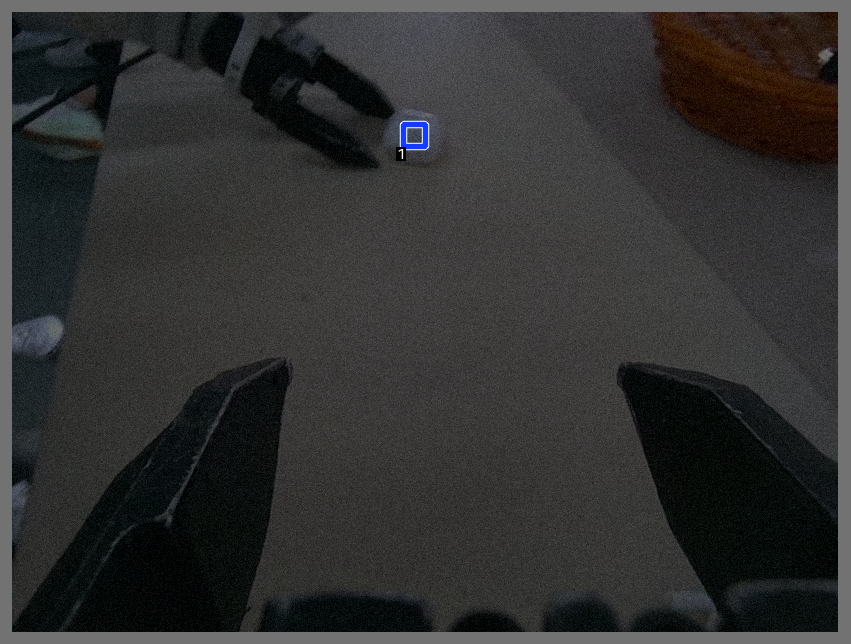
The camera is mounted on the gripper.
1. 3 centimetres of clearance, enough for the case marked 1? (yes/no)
no
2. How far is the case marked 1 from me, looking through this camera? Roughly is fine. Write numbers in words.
thirty-seven centimetres
